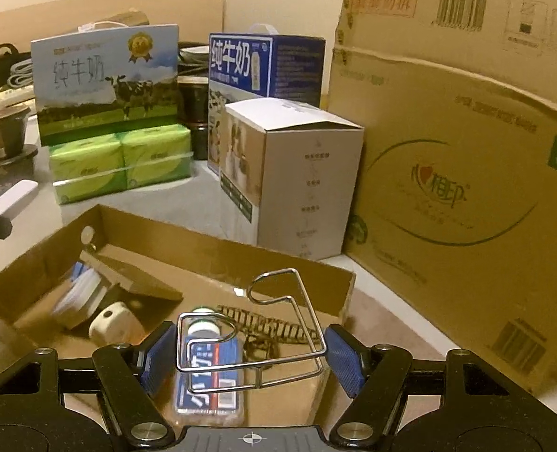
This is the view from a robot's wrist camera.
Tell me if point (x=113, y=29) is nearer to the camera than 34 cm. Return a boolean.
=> false
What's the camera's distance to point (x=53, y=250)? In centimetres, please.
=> 35.1
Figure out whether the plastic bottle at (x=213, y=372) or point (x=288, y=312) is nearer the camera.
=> plastic bottle at (x=213, y=372)
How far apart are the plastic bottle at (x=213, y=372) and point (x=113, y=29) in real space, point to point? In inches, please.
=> 22.3
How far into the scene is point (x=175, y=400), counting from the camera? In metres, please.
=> 0.236
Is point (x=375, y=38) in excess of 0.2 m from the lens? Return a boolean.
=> true
